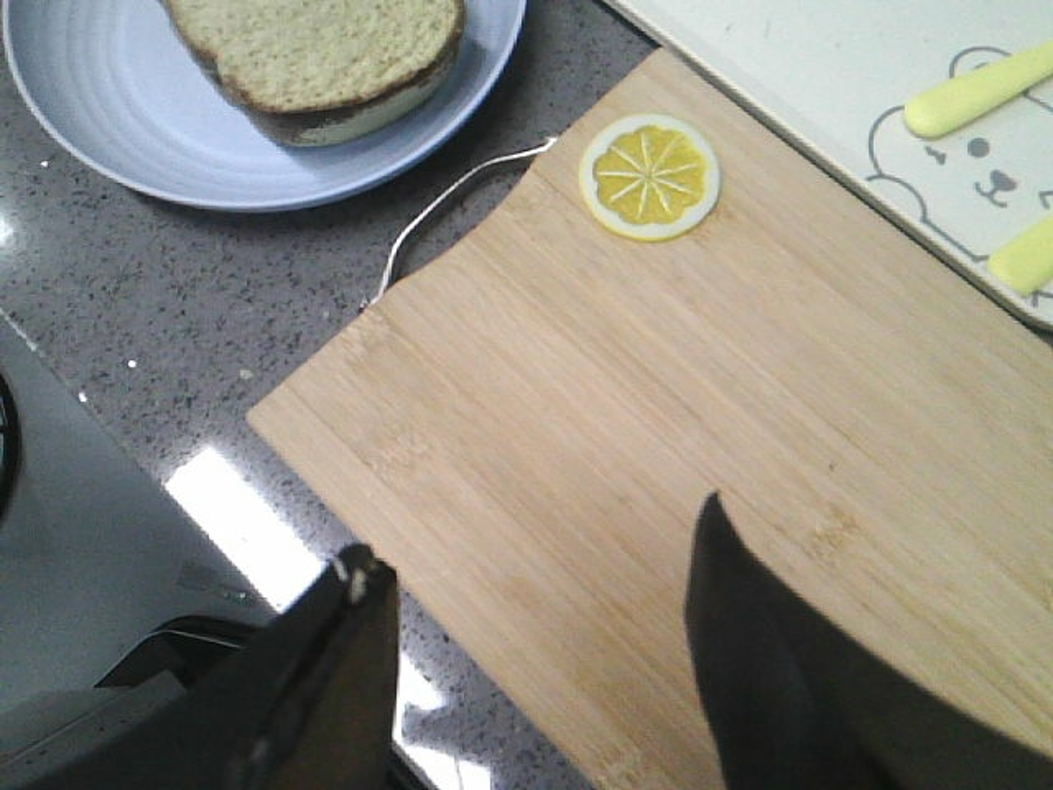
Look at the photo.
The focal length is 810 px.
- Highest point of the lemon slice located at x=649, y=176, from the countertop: 20 mm.
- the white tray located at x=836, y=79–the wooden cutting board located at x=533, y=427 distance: 218 mm.
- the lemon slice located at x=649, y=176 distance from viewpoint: 336 mm.
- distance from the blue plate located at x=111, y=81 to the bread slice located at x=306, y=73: 118 mm.
